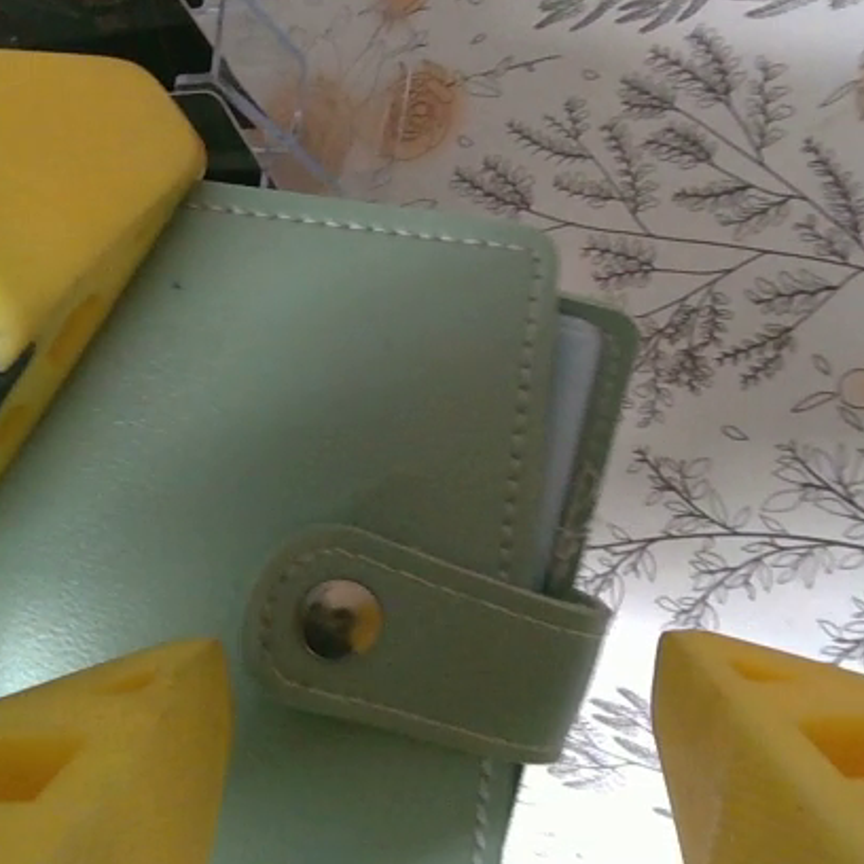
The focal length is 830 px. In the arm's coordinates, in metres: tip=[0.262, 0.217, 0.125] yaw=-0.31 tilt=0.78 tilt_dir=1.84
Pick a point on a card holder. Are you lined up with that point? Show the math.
Card holder: at (286, 464)
Where the gripper would land if it went straight down: (442, 672)
Error right in the image ≈ -0.013 m
Error up in the image ≈ 0.023 m
Image right, in the arm's axes = (cos(yaw), sin(yaw)) = (cos(-0.31), sin(-0.31)) = (0.952, -0.305)
Image up, in the arm's axes = (-sin(yaw), cos(yaw)) = (0.305, 0.952)
Move = error right × image right + error up × image up = -0.013 × (0.952, -0.305) + 0.023 × (0.305, 0.952) = (-0.005, 0.026) m
Goal = tip + move = (0.262, 0.217) + (-0.005, 0.026) = (0.257, 0.243) m
Distance to move = √((-0.005)² + 0.026²) = 0.026 m
Lined up (within 0.02 m)? 0.026 ≥ 0.02, so no
